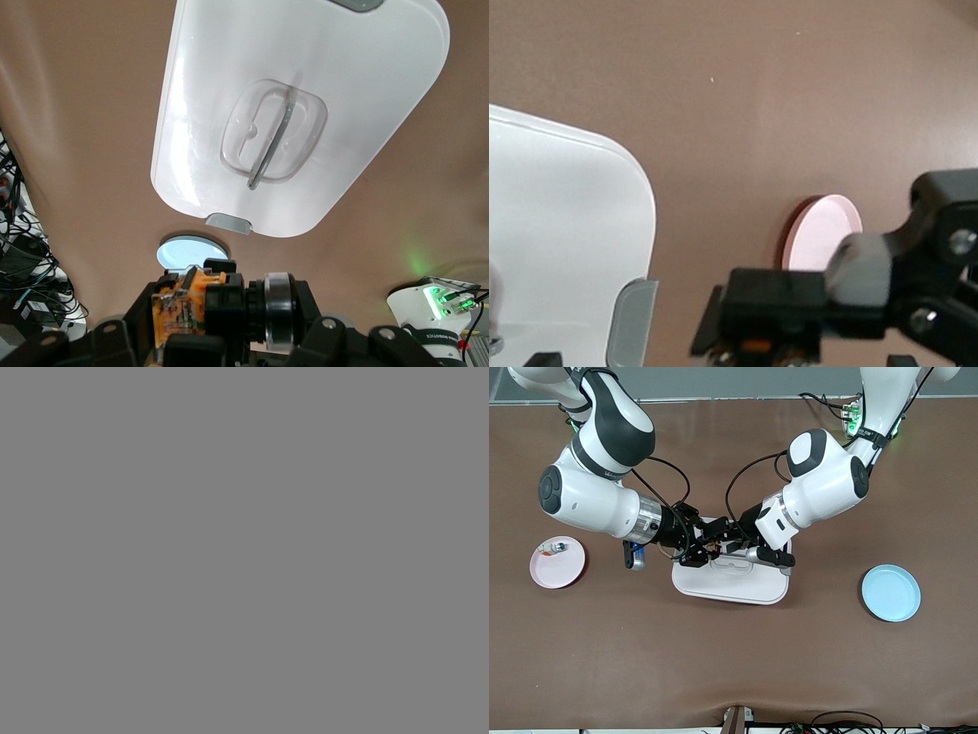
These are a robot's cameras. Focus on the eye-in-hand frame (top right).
i need the depth for pixel (x=589, y=291)
Answer in a sentence.
It's 33.7 cm away.

Is pixel (x=619, y=234) in excess of 60 cm from the lens? True or false?
false

How far is pixel (x=648, y=238) from where the picture was taken? Tell me briefly.
About 36.6 cm.

I'm trying to figure out if pixel (x=826, y=7) or pixel (x=588, y=313) is closer to the camera. Which? Answer in a sentence.
I'd say pixel (x=588, y=313).

Which is the more faraway one, pixel (x=905, y=127) or pixel (x=772, y=266)? Answer in a sentence.
That would be pixel (x=905, y=127).

Now find how far pixel (x=648, y=238) is from pixel (x=588, y=313). Answer in a sentence.
It comes to 6.1 cm.

